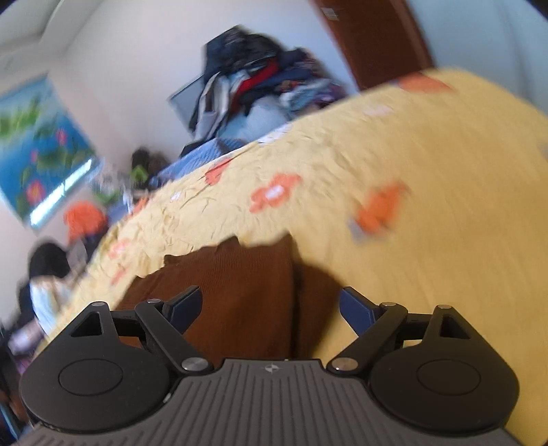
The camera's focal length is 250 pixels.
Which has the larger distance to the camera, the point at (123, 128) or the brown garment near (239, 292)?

point at (123, 128)

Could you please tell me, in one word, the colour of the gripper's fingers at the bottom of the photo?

Black

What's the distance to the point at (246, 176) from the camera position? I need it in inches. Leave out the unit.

20.9

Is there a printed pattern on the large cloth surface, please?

Yes, the cloth has a printed pattern on it.

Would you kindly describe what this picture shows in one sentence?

A robot gripper is positioned near a crumpled brown piece of fabric lying on a pale yellow printed cover, with a pile of fabric and other blurry items in the background.

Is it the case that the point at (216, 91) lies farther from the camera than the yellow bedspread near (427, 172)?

yes

